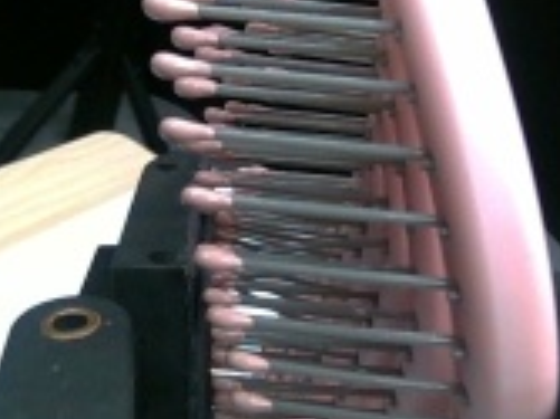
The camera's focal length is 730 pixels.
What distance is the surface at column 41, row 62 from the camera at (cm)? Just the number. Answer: 169.1
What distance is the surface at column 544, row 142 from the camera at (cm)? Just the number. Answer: 124.9
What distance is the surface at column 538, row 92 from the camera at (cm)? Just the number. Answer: 122.7
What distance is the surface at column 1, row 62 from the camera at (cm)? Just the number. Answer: 168.6
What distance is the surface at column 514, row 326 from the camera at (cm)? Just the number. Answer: 6.8
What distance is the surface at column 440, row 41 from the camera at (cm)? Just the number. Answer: 7.0
